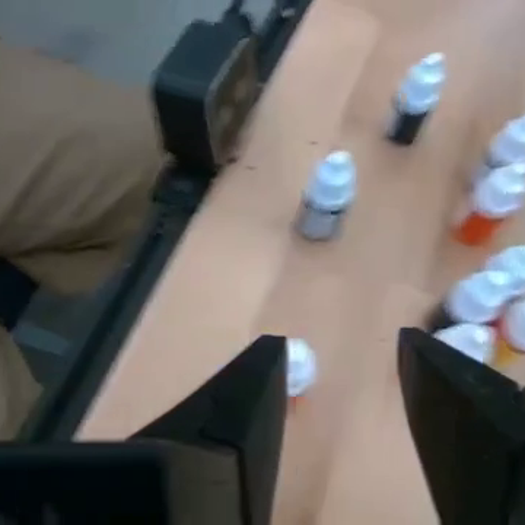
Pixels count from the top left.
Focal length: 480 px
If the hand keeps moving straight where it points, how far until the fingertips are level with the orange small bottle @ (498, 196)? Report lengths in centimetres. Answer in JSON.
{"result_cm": 9.7}
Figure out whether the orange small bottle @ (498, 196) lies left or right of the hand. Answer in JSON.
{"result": "right"}
